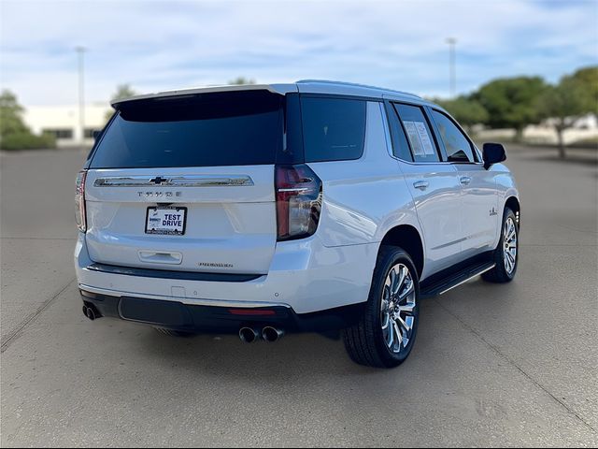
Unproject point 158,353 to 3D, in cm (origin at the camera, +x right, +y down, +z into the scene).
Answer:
(-103, 94, 478)

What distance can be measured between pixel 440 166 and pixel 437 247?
2.23 ft

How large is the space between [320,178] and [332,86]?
2.84ft

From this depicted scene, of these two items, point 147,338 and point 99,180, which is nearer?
point 99,180

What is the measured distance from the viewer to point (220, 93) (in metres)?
4.03

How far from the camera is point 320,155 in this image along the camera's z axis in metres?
3.95

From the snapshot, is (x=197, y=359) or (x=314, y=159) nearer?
(x=314, y=159)

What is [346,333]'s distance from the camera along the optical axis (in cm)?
427

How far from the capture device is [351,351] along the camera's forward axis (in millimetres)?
4332

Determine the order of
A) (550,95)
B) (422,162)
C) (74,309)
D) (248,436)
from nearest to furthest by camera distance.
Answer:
(248,436) → (422,162) → (74,309) → (550,95)

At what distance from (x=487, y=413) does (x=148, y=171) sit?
8.10 ft

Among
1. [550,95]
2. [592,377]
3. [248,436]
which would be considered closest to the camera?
[248,436]

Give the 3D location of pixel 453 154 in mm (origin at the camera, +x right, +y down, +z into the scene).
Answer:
(1352, -608, 5723)

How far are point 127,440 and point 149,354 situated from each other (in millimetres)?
1341

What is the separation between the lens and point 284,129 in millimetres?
3850

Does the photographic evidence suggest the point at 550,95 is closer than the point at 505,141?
Yes

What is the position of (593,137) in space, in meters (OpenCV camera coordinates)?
(27.00, -7.92, 59.97)

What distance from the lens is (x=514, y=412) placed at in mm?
3738

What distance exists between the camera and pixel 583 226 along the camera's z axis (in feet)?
35.9

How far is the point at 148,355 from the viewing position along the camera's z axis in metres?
4.73

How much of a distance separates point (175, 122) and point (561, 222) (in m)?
9.15

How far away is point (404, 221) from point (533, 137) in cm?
7461

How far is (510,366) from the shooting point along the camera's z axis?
4469 millimetres
